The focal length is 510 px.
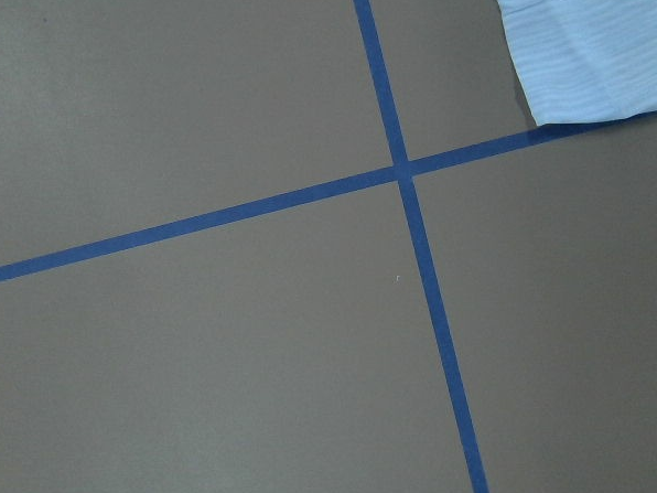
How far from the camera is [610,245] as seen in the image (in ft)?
1.090

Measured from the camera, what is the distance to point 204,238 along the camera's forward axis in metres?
0.349

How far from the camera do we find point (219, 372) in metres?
0.354

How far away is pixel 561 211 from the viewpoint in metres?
0.333

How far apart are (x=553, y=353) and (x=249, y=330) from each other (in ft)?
0.665

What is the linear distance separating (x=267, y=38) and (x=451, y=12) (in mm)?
121

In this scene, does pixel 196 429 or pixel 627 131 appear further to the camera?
pixel 196 429

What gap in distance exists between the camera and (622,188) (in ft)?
1.082

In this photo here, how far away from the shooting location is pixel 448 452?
346 millimetres

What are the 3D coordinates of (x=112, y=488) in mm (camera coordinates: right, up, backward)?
(-153, -172, -363)

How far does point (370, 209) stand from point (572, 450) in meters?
0.208

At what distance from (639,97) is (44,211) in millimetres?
401

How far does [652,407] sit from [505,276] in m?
0.128

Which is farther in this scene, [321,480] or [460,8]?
[321,480]

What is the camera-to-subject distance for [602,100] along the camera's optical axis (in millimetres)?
324

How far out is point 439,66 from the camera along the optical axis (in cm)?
33.3

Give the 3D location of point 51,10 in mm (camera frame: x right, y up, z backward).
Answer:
(-190, 162, -347)

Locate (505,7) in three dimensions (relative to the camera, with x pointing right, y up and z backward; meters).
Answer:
(0.113, 0.153, -0.328)

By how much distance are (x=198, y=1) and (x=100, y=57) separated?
3.04 inches

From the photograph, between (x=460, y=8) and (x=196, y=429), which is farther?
(x=196, y=429)

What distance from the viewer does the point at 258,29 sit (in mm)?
339
